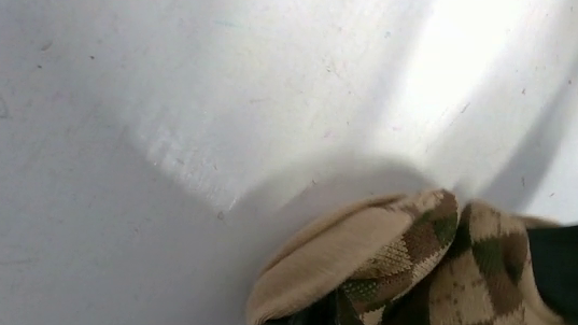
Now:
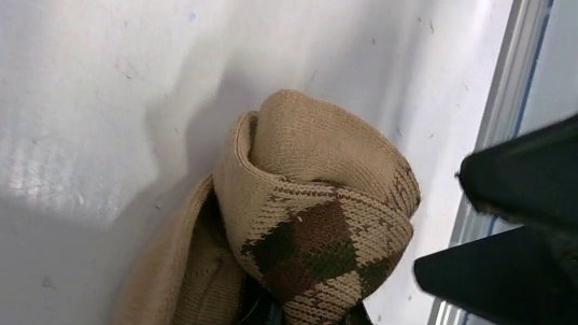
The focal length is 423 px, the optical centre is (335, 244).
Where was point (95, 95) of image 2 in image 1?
[302, 77]
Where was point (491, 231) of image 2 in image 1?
out of view
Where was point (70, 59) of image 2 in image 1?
[295, 46]
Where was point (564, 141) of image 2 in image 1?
moved
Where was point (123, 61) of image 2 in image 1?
[328, 57]
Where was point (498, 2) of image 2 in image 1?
out of view
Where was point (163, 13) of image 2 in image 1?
[367, 26]
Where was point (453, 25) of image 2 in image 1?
out of view
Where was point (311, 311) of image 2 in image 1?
moved
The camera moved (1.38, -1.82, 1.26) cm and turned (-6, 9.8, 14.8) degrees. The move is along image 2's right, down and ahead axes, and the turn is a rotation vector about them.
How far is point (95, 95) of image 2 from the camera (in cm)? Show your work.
In image 1: (302, 77)
Lens distortion: small
Corrected for the turn = (302, 77) rotated by (6, -9.8, -14.8) degrees = (173, 41)
Disparity in x = 173 − 95 = 78 px
Pixels from centre = 173 − 335 = -162 px
Depth = (focal length × move right − pixels from centre × move ahead) ÷ disparity = (423 × 1.38 − (-162) × 1.26) ÷ 78 = (583.74 − (-204.12)) ÷ 78 = 787.86 ÷ 78 = 10.1 cm
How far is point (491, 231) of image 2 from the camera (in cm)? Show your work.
In image 1: out of view, so can't triangulate
Estimated depth ≈ 37.2 cm
